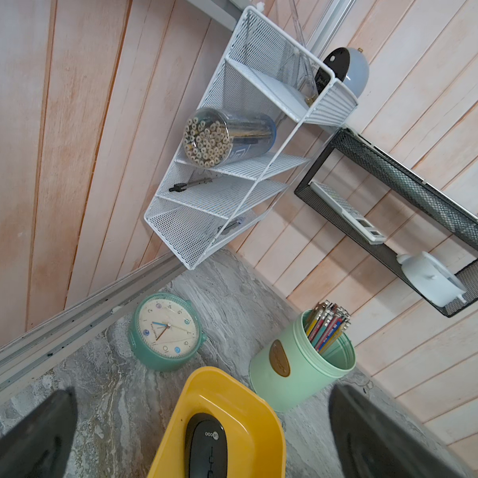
The distance from the fingertips to the teal alarm clock is 0.363m.
From the fingertips, the distance to the black mouse comes to 0.328m.
From the lens, the shallow mustard-yellow plastic storage box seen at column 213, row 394 is about 0.428m away.
For the fingers to line up with the shallow mustard-yellow plastic storage box, the hand should shift 0.018m to the right.
